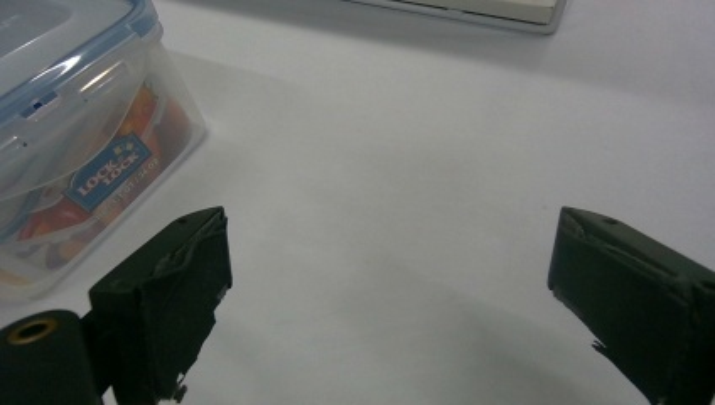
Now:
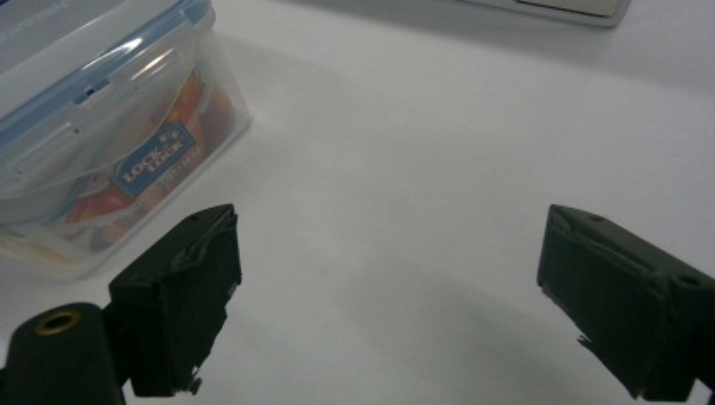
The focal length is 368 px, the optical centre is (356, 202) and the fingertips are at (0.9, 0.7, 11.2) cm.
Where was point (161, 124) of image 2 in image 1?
[113, 136]
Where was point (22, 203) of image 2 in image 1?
out of view
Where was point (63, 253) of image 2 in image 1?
[16, 273]
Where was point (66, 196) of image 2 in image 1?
[17, 212]
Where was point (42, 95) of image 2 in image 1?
out of view
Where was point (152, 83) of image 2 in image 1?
[102, 95]
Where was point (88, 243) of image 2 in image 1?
[44, 261]
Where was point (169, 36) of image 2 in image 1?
[116, 49]
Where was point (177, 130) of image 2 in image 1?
[132, 142]
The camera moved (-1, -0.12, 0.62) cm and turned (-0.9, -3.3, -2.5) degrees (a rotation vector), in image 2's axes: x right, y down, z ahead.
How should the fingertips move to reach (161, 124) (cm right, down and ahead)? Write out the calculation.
Match in image 1: (113, 136)
Lens distortion: small, but the parallax is too slight for a reliable depth
Depth: about 15.3 cm
Right of the camera = (x - centre x) * depth / focal length = (161 - 356) * 15.3 / 368 = -8.1 cm
Down from the camera = (y - centre y) * depth / focal length = (124 - 202) * 15.3 / 368 = -3.2 cm
Offset = (right, down, depth) - fingertips = (-8.1, -3.2, 15.3) - (0.9, 0.7, 11.2) = (-9.0, -3.9, 4.1) cm
Between the fingers? no
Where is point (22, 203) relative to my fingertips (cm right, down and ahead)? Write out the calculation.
Match in image 1: out of view, so can't triangulate
Depth: about 12.5 cm
Right of the camera: about -11.5 cm
Down from the camera: about 0.0 cm
Offset = (right, down, depth) - fingertips = (-11.5, 0.0, 12.5) - (0.9, 0.7, 11.2) = (-12.4, -0.7, 1.3) cm
Between the fingers? no
